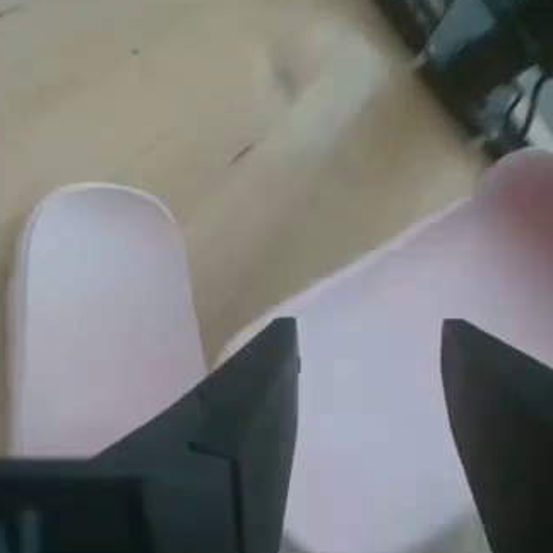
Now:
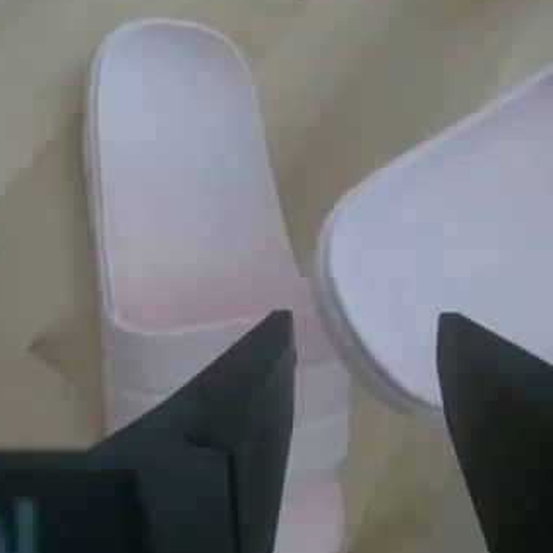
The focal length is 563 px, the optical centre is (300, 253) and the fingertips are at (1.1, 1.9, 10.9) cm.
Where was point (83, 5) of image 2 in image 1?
[20, 168]
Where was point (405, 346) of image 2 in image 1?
[322, 514]
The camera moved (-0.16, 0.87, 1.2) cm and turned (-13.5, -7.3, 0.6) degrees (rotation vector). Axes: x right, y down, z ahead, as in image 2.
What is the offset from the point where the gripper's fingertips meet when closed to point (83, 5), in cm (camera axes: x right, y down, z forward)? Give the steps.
Match in image 1: (20, 168)
Lens distortion: small
Without the rotation = (20, 168) rotated by (13.5, 7.3, -0.6) degrees = (89, 36)
Parallax in y = 36 - 5 = 31 px
Pixels from centre = 36 - 253 = -217 px
Depth = (focal length * move down - pixels from centre * move ahead) / parallax = (563 * 0.87 - (-217) * 1.2) / 31 = (489.81 - (-260.4)) / 31 = 750.21 / 31 = 24.2 cm
Right of the camera ≈ -9.4 cm
Down from the camera ≈ -10.8 cm
From the fingertips = (right, down, depth) - fingertips = (-9.4, -10.8, 24.2) - (1.1, 1.9, 10.9) = (-10.5, -12.7, 13.3) cm
Would the fingertips close on that exact spot? no
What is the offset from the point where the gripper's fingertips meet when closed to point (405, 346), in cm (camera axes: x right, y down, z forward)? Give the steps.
Match in image 1: (322, 514)
Lens distortion: small
Without the rotation = (322, 514) rotated by (13.5, 7.3, -0.6) degrees = (392, 368)
Parallax in y = 368 - 346 = 22 px
Pixels from centre = 368 - 253 = 115 px
Depth = (focal length * move down - pixels from centre * move ahead) / parallax = (563 * 0.87 - 115 * 1.2) / 22 = (489.81 - 138) / 22 = 351.81 / 22 = 16.0 cm
Right of the camera = (x - centre x) * depth / focal length = (405 - 300) * 16.0 / 563 = 3.0 cm
Down from the camera = (y - centre y) * depth / focal length = (346 - 253) * 16.0 / 563 = 2.6 cm
From the fingertips = (right, down, depth) - fingertips = (3.0, 2.6, 16.0) - (1.1, 1.9, 10.9) = (1.9, 0.7, 5.1) cm
Would the fingertips close on that exact spot? no
